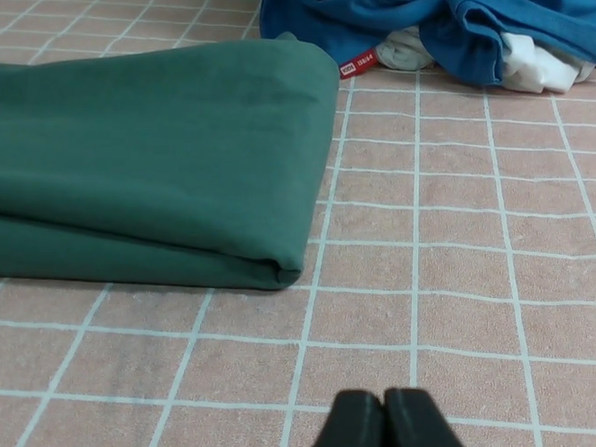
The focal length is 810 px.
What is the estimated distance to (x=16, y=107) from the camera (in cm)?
49.4

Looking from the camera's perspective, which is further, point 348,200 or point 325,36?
point 325,36

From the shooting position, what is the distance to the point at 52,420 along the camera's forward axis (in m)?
0.31

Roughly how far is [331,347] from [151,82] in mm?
232

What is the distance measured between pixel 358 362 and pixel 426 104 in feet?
0.88

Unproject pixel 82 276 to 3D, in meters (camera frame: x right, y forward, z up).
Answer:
(-0.100, 0.385, -0.025)

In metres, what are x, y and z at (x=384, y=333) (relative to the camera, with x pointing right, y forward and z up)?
(0.038, 0.351, -0.048)

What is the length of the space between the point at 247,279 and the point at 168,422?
0.273 feet

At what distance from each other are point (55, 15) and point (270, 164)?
38.4 centimetres

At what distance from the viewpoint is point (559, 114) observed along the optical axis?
54.0 centimetres

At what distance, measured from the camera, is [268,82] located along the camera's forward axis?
48.8 cm

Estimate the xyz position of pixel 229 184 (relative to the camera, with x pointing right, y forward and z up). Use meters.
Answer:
(-0.034, 0.402, 0.019)

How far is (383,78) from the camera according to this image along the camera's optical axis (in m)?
0.59

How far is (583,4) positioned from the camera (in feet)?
1.82

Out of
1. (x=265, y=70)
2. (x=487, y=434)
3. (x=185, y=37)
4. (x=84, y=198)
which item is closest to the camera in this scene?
(x=487, y=434)

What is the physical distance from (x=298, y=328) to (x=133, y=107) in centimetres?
20.1

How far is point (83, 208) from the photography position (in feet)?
1.26

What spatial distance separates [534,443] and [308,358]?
0.10 metres

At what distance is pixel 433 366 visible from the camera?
333mm

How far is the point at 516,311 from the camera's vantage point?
14.24 inches

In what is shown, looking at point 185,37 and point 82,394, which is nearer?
point 82,394

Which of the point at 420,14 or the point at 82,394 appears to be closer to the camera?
the point at 82,394

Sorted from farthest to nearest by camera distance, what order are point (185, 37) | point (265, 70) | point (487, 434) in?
point (185, 37)
point (265, 70)
point (487, 434)
